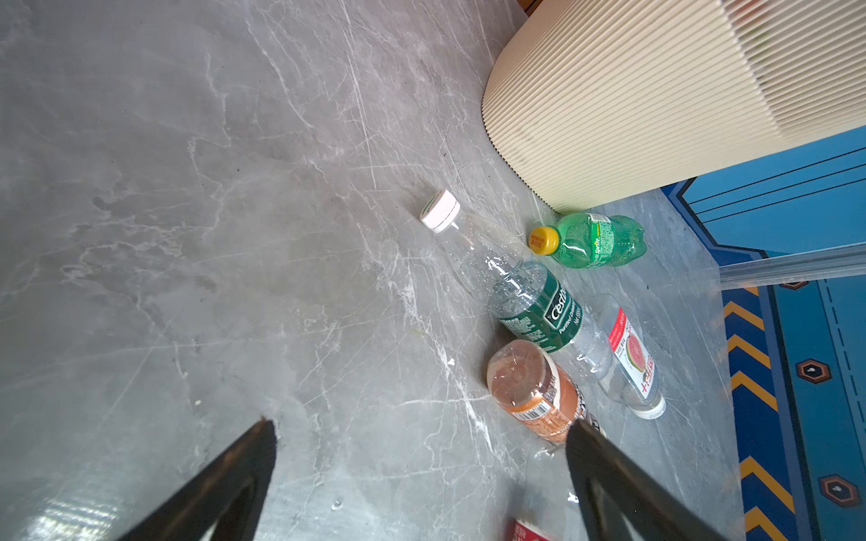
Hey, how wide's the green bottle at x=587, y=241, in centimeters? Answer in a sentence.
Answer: Side to side, the width of the green bottle at x=587, y=241 is about 5.9 centimeters.
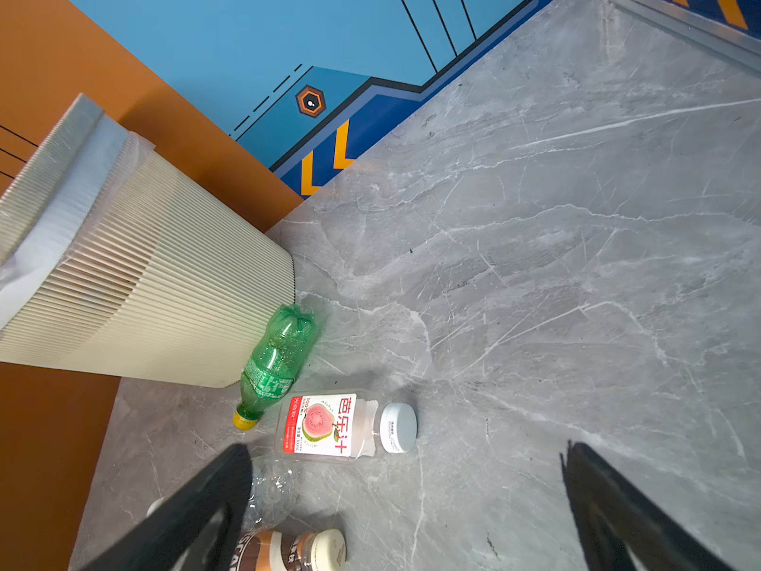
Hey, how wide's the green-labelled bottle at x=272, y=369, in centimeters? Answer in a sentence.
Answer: Side to side, the width of the green-labelled bottle at x=272, y=369 is about 6.1 centimeters.
